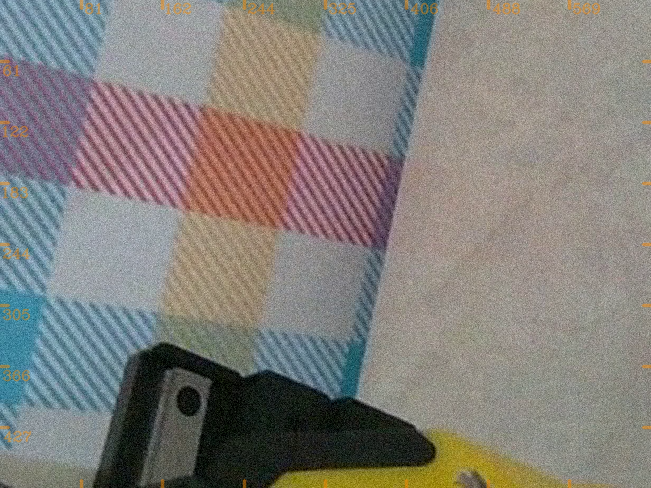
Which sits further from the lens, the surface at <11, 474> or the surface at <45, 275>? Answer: the surface at <45, 275>
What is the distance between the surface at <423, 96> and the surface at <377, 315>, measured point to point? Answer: 7.3 inches
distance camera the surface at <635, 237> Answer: 16.2 inches
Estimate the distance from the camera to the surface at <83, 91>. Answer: 26.4 inches
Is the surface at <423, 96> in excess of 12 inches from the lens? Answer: yes
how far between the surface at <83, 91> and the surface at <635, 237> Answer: 17.7 inches
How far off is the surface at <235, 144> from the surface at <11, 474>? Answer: 22.9 inches
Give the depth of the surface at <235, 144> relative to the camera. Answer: 28.1 inches
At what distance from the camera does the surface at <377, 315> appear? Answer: 27.1 inches
